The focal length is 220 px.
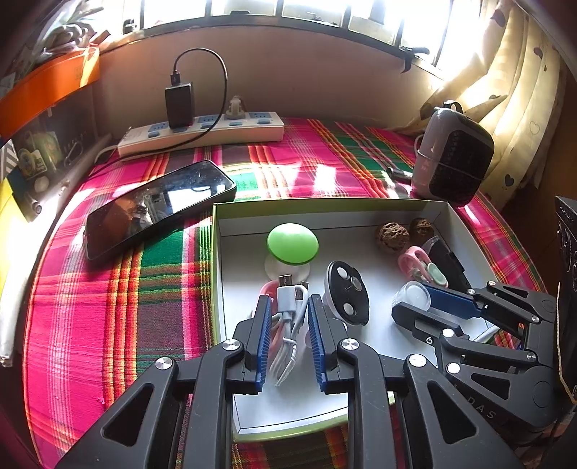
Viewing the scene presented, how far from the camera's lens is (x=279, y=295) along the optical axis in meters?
0.122

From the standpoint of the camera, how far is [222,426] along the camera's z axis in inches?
1.69

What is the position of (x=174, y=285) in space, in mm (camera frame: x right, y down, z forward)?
(-84, 29, 146)

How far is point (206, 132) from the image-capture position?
26.2 cm

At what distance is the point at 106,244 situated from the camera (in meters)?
0.145

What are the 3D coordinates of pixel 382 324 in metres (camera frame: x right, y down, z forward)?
(0.068, 0.058, 0.145)

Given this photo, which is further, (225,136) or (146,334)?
(225,136)

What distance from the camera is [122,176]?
0.738 ft

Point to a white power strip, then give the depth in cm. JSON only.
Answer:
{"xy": [246, 133], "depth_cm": 28.5}

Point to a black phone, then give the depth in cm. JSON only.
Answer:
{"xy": [159, 209], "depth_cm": 17.6}

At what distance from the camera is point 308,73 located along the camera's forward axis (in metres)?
0.356

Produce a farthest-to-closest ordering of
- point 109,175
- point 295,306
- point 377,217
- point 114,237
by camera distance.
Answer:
1. point 109,175
2. point 377,217
3. point 114,237
4. point 295,306

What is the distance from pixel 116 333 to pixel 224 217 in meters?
0.121

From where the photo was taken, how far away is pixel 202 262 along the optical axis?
16.2 centimetres

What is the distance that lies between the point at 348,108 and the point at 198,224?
0.439 metres

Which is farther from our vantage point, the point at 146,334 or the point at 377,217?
the point at 377,217

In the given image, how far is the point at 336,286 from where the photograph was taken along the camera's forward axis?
0.438 feet

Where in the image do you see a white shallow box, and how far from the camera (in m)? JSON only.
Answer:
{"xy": [361, 217], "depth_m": 0.190}

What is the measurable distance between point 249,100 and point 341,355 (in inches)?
18.43

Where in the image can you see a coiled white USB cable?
(289, 314)

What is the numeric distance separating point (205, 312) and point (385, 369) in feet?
0.379
